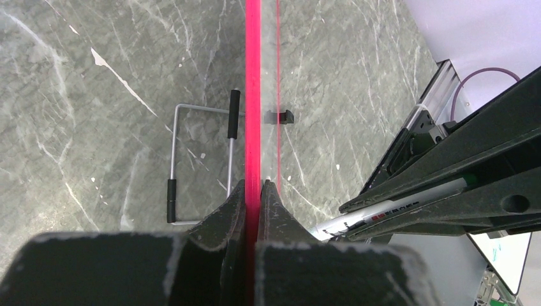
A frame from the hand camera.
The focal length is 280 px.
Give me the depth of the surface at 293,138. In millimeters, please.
445 mm
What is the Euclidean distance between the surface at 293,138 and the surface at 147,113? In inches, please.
8.7 in
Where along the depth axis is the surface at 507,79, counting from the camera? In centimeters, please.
66.1 cm
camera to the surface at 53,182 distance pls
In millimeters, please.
284 mm
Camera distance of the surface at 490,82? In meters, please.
0.688 m
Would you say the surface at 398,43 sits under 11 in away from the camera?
No
